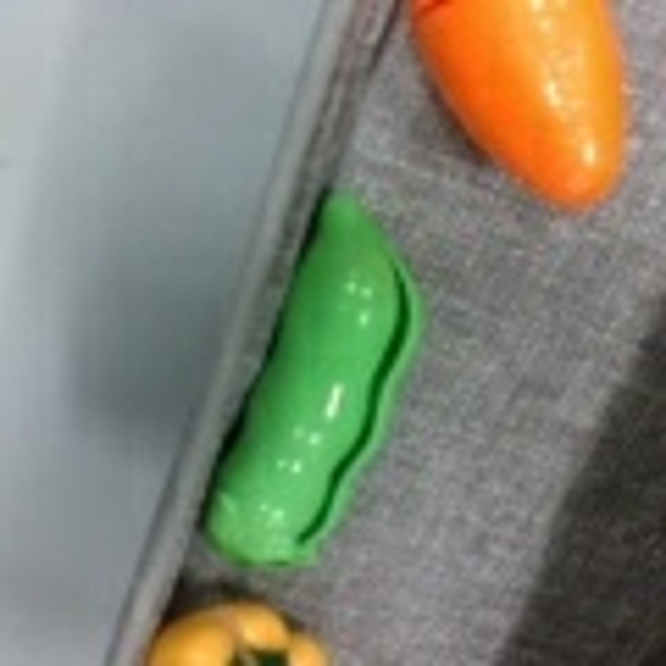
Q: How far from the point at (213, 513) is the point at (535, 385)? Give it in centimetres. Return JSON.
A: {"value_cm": 8.0}
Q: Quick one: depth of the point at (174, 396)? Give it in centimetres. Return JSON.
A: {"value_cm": 29.3}
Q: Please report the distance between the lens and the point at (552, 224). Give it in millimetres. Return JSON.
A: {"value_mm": 189}
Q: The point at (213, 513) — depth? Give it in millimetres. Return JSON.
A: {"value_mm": 182}
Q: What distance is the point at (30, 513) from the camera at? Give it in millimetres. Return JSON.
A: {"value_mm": 298}
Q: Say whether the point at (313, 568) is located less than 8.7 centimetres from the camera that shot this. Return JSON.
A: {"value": false}
